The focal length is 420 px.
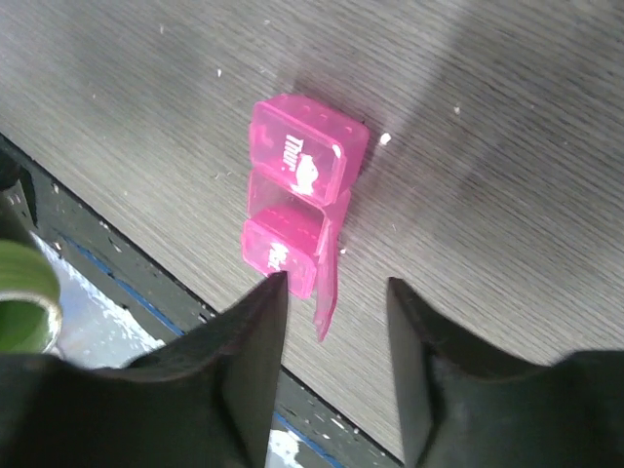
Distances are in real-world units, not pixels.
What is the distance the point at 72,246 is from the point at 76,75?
191 mm

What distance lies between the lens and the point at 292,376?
0.961 feet

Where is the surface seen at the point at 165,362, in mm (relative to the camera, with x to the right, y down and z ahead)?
(-25, 22, 73)

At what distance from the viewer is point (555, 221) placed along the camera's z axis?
0.429 ft

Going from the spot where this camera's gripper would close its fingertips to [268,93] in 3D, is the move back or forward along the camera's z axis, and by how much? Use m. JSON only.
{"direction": "forward", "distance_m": 0.024}

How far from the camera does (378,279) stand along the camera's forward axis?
19.3 centimetres

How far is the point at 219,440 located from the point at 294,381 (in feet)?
0.765

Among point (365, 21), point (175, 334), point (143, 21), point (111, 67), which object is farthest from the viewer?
point (175, 334)

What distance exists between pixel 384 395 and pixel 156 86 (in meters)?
0.205

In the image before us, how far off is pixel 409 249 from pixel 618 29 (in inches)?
3.94

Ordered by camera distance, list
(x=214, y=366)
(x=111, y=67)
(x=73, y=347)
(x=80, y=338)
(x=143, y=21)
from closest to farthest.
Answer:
1. (x=214, y=366)
2. (x=143, y=21)
3. (x=111, y=67)
4. (x=80, y=338)
5. (x=73, y=347)

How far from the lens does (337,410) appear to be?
0.927 feet

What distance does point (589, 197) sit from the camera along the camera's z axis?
0.121 m

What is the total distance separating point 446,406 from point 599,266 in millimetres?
107

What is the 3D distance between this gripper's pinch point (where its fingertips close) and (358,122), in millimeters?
59

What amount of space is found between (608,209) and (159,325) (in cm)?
34.5

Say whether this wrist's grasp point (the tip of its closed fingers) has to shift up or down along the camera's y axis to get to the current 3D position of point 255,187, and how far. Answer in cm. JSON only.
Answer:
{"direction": "up", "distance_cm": 3.7}

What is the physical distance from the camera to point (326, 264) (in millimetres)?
176

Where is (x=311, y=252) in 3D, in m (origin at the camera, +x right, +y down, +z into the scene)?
(0.000, 0.007, 0.175)

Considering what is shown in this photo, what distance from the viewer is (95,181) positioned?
1.003 feet

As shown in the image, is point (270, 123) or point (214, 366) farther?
point (270, 123)

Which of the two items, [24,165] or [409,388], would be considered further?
[24,165]

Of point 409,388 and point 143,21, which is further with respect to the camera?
point 143,21

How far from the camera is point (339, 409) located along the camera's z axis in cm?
27.7

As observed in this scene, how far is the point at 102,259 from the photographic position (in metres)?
0.371

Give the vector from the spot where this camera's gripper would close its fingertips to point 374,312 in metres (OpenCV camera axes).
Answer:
(0.023, 0.021, 0.057)

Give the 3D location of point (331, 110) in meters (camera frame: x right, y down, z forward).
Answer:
(0.007, -0.045, 0.154)
